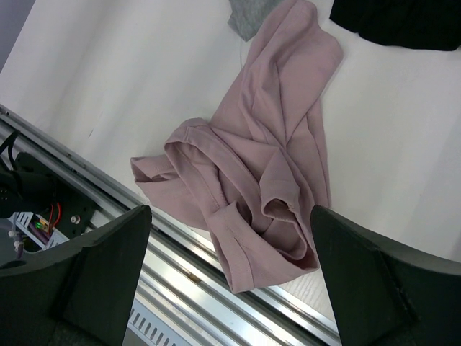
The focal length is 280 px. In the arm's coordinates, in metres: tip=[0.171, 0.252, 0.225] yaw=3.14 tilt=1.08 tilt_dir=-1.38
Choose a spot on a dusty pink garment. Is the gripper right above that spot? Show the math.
Dusty pink garment: pixel (242, 176)
Spot straight below the gripper: (283, 219)
Error right in the image ≈ -0.048 m
Error up in the image ≈ 0.051 m
Image right, in the arm's axes = (cos(yaw), sin(yaw)) = (cos(3.14), sin(3.14)) = (-1.000, 0.002)
Image up, in the arm's axes = (-sin(yaw), cos(yaw)) = (-0.002, -1.000)
Move = error right * image right + error up * image up = -0.048 * (-1.000, 0.002) + 0.051 * (-0.002, -1.000) = (0.048, -0.051) m
Target = tip + move = (0.171, 0.252) + (0.048, -0.051) = (0.219, 0.201) m
Length of the move = sqrt(0.048^2 + (-0.051)^2) = 0.070 m
Lined up (within 0.02 m)? 0.070 >= 0.02, so no
